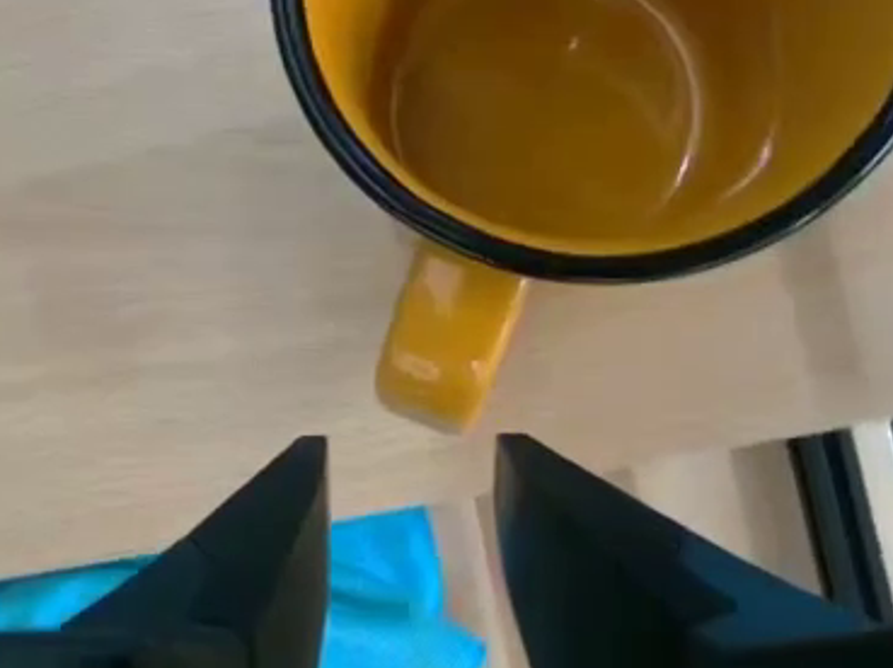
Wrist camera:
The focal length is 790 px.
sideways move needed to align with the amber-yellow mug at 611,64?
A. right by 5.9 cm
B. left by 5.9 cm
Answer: A
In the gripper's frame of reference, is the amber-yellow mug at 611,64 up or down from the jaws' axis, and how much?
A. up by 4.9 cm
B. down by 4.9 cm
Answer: A
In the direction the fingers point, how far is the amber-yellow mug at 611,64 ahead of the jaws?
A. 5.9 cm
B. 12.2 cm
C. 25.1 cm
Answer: B
